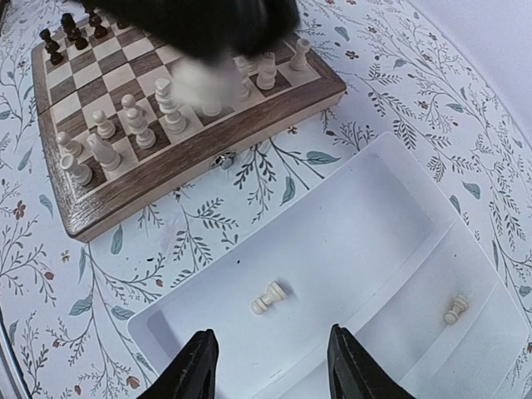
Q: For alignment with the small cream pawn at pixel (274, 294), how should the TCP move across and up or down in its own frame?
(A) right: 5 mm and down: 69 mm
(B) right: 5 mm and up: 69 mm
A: (A) right: 5 mm and down: 69 mm
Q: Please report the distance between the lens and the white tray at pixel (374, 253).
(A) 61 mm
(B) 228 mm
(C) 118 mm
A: (B) 228 mm
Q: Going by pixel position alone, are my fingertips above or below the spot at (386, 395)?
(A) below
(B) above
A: (B) above
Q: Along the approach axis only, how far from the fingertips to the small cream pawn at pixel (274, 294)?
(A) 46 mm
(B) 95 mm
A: (B) 95 mm
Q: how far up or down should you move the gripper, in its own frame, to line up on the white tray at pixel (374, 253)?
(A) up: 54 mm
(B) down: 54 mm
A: (B) down: 54 mm
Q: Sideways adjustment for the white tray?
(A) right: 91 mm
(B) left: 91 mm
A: (A) right: 91 mm
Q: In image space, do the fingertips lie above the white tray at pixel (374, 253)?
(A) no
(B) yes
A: (A) no
